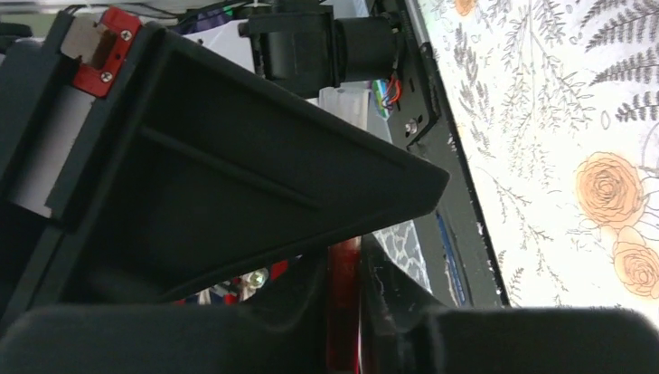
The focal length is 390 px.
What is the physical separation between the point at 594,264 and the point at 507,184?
8.0 cm

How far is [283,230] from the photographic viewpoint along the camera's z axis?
0.109 meters

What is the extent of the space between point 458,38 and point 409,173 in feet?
0.771

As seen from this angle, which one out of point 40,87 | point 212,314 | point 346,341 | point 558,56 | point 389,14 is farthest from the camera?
point 389,14

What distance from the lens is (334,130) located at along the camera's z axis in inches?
4.18

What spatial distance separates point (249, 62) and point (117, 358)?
0.339 m

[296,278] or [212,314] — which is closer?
[212,314]

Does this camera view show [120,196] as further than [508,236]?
No

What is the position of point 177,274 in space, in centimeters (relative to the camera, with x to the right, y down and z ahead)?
(-4.0, 2.3, 10.6)

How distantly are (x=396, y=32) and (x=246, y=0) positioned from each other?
390 mm

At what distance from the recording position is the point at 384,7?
1.332ft

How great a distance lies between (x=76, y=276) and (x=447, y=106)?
0.999 ft

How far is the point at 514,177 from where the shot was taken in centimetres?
26.1

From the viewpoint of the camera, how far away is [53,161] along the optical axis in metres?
0.088

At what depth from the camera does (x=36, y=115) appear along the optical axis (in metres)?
0.085

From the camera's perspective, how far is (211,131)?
0.334 feet

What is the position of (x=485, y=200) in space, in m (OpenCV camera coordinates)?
(0.122, 0.011, 0.298)

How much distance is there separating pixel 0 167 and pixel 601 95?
0.234 meters

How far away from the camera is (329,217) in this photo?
110 millimetres

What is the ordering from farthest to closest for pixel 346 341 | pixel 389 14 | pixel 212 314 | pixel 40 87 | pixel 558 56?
pixel 389 14, pixel 558 56, pixel 346 341, pixel 40 87, pixel 212 314

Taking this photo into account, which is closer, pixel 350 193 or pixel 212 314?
pixel 212 314

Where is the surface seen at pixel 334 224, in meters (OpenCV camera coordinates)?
(0.001, 0.010, 0.110)

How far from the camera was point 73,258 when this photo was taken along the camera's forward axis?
9.3 centimetres
